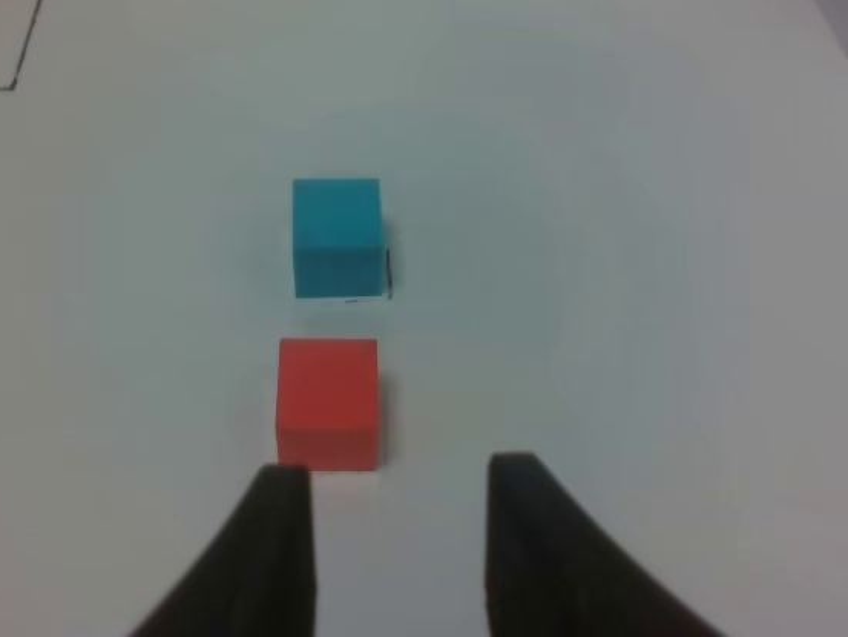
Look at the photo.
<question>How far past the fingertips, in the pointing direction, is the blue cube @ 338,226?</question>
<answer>Roughly 11.6 inches.</answer>
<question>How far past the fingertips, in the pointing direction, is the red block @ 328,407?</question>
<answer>Roughly 8.5 inches.</answer>
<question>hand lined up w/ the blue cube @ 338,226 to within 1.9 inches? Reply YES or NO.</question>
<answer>NO</answer>
